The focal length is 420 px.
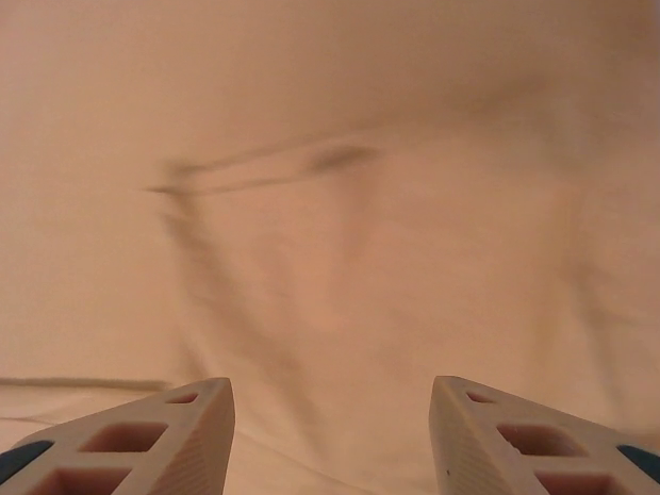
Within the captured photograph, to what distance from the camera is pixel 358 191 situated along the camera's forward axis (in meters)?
0.183

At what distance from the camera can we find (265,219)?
0.639ft

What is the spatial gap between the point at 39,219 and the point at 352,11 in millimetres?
194

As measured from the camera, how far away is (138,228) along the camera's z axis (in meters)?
0.212

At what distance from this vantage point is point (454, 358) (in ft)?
0.597

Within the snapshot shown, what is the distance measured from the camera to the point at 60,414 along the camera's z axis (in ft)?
0.785

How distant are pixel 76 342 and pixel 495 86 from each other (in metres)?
0.245

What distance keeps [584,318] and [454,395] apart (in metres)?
0.117

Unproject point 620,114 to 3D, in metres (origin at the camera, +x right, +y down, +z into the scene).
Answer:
(0.109, -0.050, 0.156)

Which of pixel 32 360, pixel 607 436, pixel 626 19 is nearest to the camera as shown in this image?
pixel 607 436

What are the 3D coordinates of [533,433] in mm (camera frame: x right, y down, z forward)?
(35, 32, 72)

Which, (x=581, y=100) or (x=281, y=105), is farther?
(x=281, y=105)

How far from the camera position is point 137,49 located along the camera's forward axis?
0.200m

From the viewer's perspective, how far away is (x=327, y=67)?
0.179m

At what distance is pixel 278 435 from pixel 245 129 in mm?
149

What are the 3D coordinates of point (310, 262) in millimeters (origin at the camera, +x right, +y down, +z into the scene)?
(-9, 7, 192)

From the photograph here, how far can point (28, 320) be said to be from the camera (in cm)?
23.7

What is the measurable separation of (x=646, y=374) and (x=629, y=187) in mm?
74

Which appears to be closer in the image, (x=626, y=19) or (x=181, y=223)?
(x=626, y=19)

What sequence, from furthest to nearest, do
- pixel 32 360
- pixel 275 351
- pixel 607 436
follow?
pixel 32 360 > pixel 275 351 > pixel 607 436

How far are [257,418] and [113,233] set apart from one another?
120 millimetres

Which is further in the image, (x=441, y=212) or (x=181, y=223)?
(x=181, y=223)

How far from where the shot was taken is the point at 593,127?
0.158 meters
